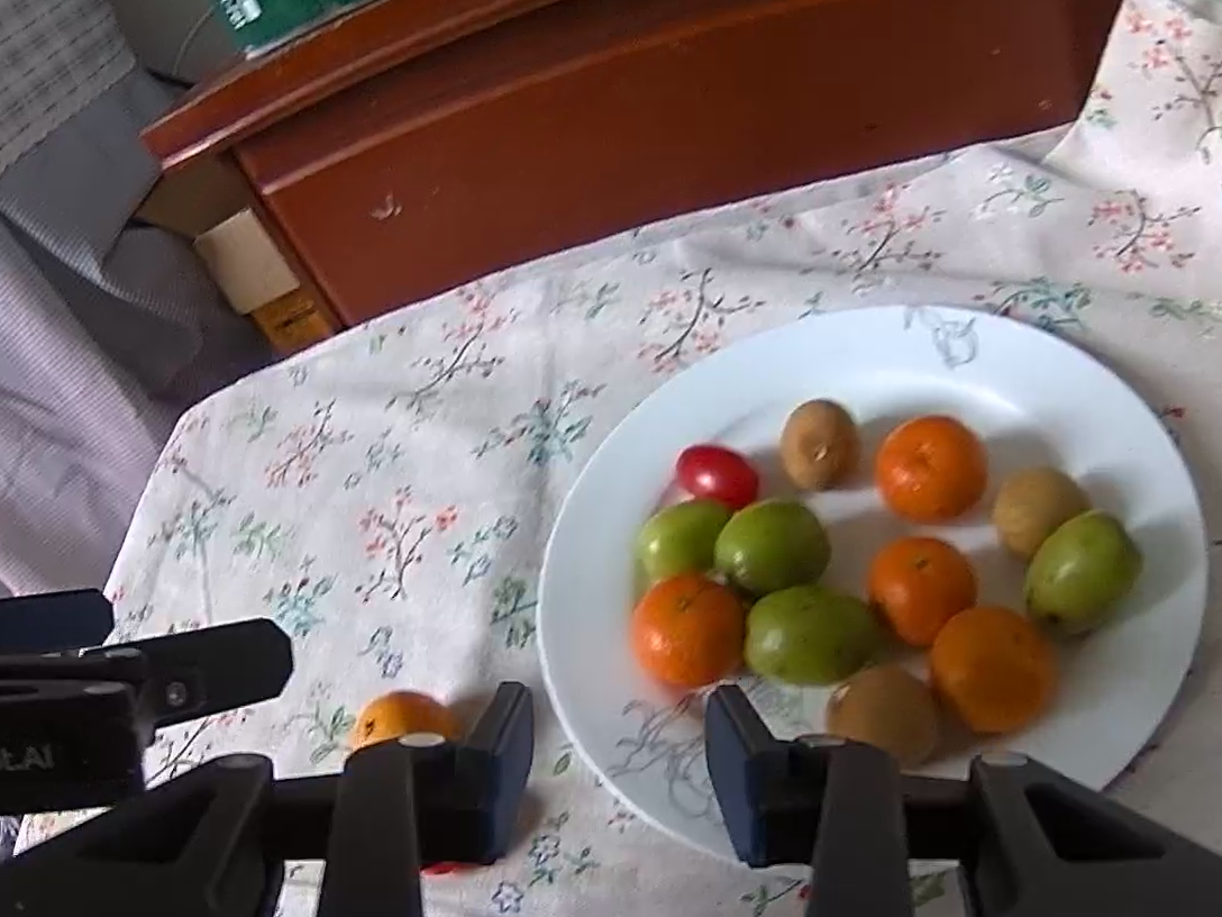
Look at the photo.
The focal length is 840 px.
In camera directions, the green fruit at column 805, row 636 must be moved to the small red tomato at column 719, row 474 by 1.6 centimetres to the left, 4.3 centimetres up and 5.2 centimetres forward.
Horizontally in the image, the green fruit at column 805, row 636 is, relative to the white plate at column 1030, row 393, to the left.
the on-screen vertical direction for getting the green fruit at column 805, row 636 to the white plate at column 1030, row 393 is up
